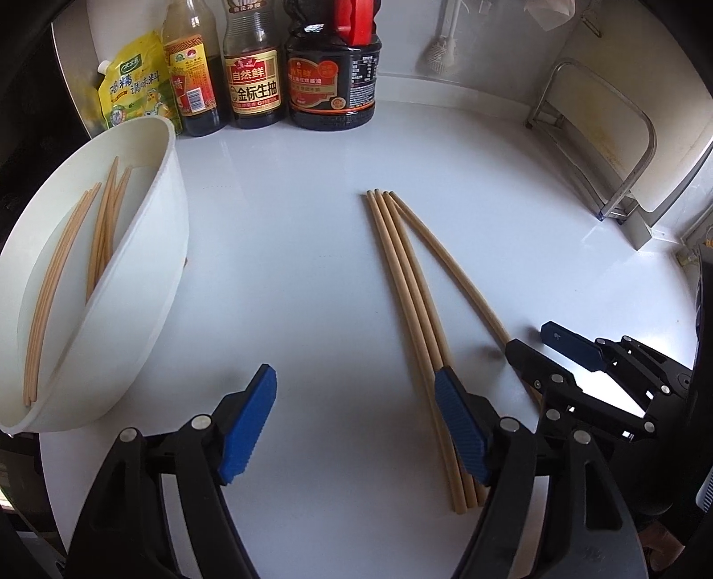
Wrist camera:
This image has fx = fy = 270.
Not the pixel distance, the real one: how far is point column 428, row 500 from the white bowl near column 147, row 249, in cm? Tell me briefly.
Just about 20.3 cm.
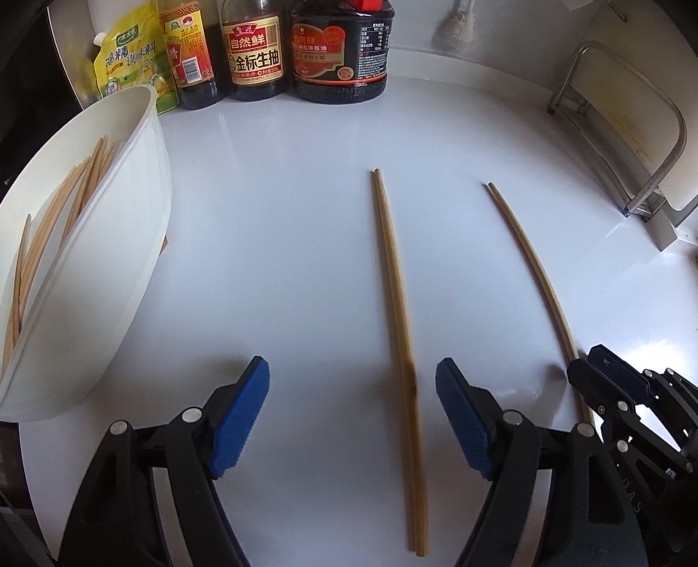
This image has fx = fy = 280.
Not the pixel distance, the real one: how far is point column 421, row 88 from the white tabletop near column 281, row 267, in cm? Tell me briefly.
Just about 28.3 cm.
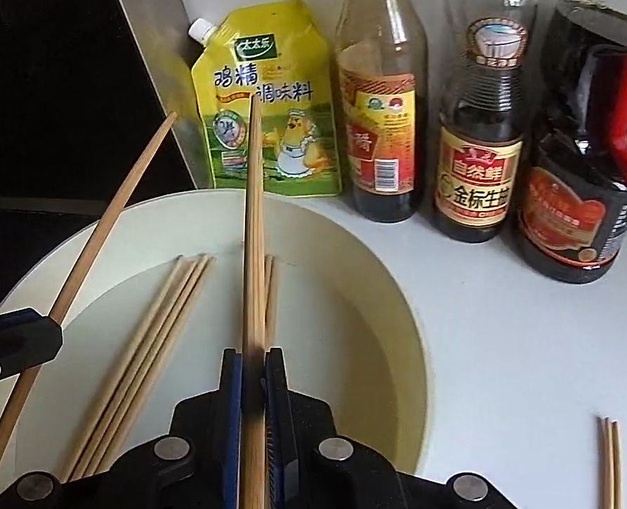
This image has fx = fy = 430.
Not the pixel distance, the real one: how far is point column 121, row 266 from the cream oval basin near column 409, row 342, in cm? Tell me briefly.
Just about 22.6 cm.
